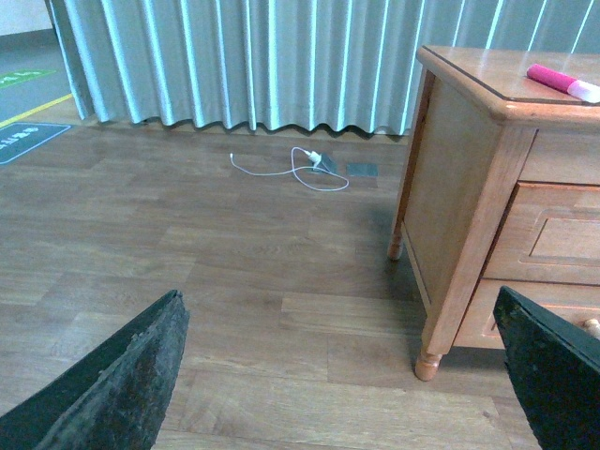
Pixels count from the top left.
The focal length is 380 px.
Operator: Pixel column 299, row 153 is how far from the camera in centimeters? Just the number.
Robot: 160.2
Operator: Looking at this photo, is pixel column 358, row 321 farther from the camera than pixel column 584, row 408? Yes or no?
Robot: Yes
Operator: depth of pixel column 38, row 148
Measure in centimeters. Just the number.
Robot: 154.8
